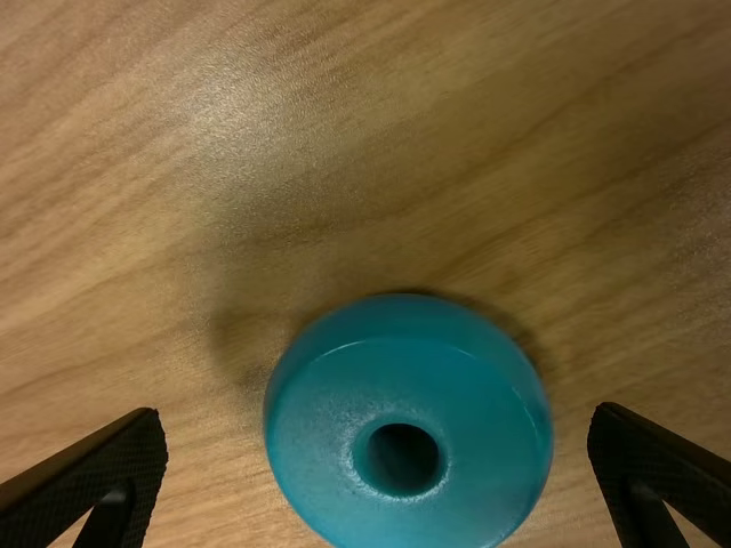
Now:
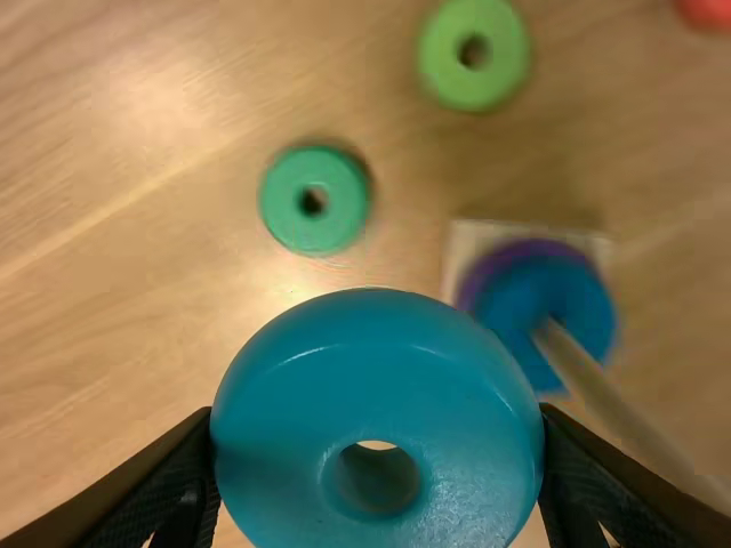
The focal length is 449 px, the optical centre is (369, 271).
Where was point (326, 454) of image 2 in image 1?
moved
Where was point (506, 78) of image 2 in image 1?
out of view
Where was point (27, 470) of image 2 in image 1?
out of view
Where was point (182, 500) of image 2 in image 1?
on the gripper
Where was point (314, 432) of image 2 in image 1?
moved
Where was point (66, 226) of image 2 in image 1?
out of view
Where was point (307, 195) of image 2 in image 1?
out of view
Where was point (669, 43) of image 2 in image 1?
out of view
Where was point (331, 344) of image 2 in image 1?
moved
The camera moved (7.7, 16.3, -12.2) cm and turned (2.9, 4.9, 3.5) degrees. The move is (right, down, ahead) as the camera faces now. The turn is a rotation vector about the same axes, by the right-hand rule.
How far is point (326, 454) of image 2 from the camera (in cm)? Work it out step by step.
In image 1: it moved, so can't triangulate
Depth ≈ 7.2 cm
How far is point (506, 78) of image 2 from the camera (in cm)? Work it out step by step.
In image 1: out of view, so can't triangulate
Depth ≈ 21.2 cm
